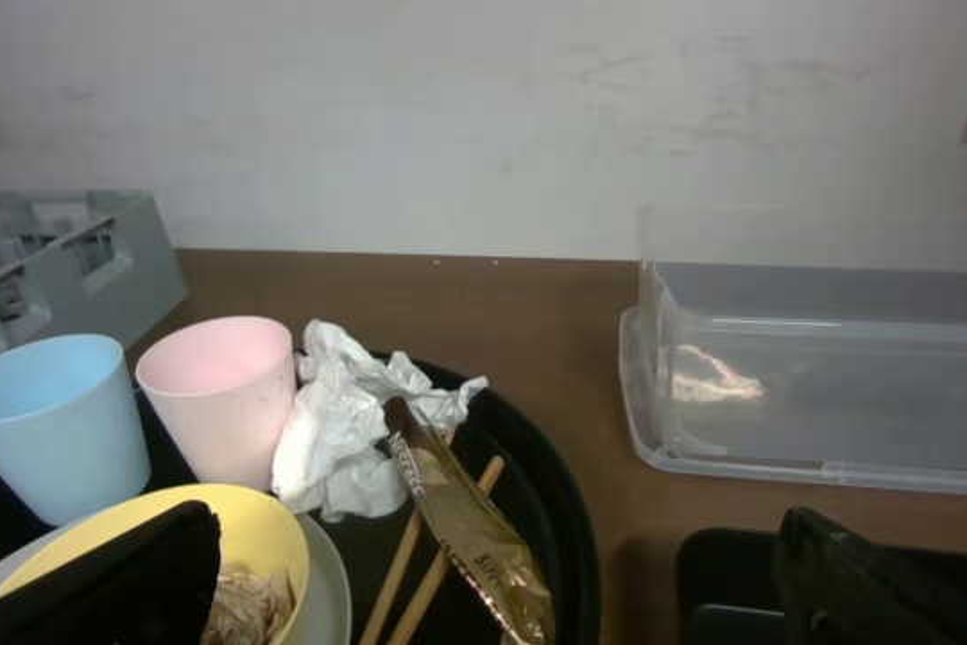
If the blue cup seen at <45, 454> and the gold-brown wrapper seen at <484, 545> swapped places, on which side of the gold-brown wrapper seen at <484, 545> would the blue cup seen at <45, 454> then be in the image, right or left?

right

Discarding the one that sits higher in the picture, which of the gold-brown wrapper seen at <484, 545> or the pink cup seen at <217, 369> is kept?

the gold-brown wrapper

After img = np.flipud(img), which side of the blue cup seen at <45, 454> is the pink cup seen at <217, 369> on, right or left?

right

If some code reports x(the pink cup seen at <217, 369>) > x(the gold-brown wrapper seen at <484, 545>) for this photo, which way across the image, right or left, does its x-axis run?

left

